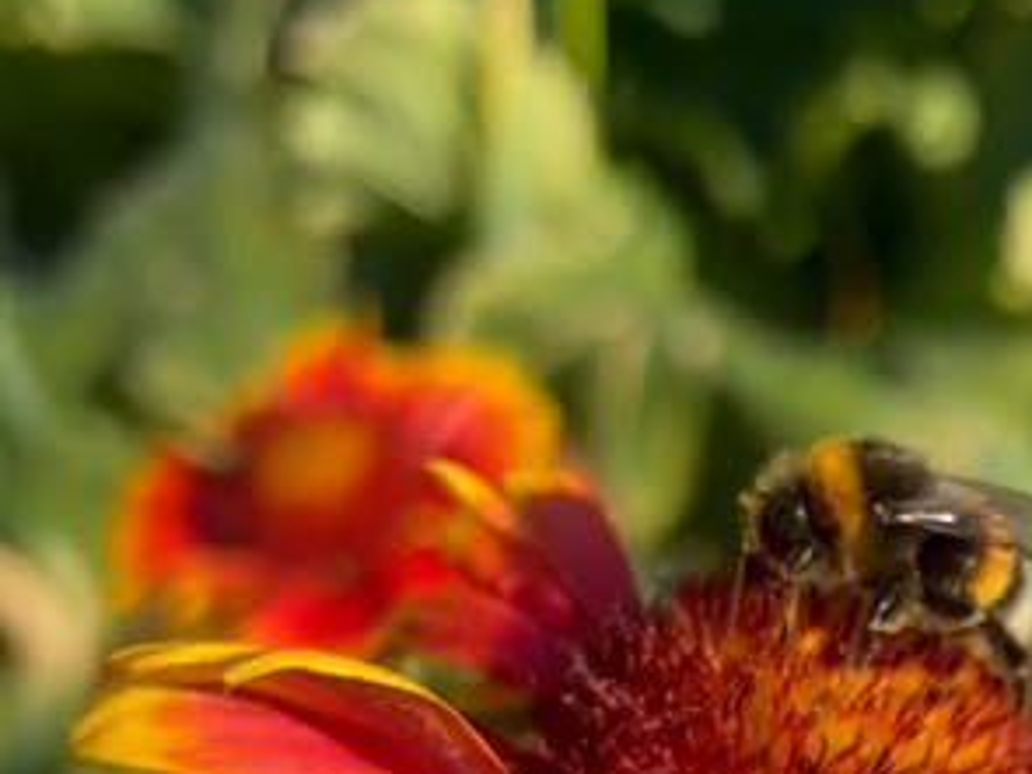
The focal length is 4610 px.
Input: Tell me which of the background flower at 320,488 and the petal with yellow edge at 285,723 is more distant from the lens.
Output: background flower
